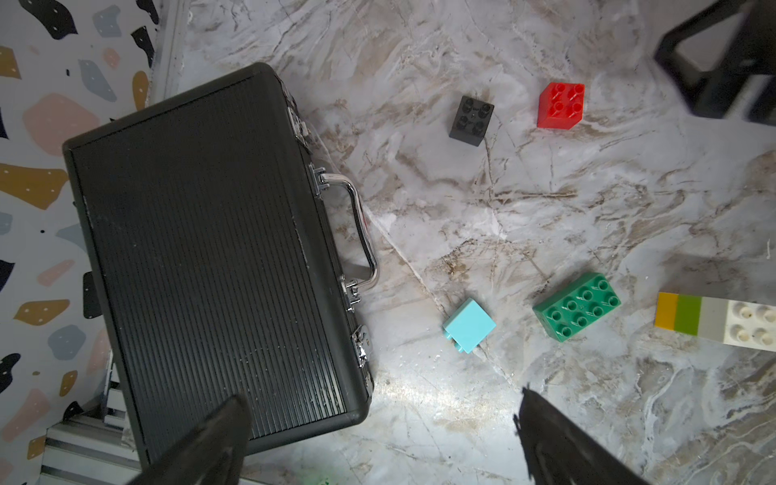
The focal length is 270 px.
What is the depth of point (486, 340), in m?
0.27
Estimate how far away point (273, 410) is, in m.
0.22
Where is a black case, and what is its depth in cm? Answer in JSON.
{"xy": [227, 298], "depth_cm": 22.6}
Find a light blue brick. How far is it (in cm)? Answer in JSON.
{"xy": [470, 324], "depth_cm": 25.9}
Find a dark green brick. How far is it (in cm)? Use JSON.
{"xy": [578, 305], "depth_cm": 24.9}
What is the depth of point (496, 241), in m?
0.27
